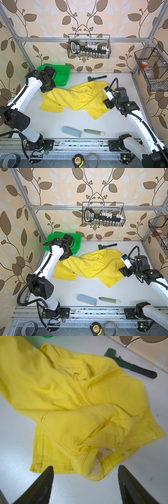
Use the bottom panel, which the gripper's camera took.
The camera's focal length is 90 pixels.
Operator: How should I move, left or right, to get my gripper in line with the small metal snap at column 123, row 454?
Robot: Measured against the claw, the small metal snap at column 123, row 454 lies right.
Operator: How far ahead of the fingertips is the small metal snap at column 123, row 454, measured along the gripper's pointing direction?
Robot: The gripper's remaining advance to be level with the small metal snap at column 123, row 454 is 5in.
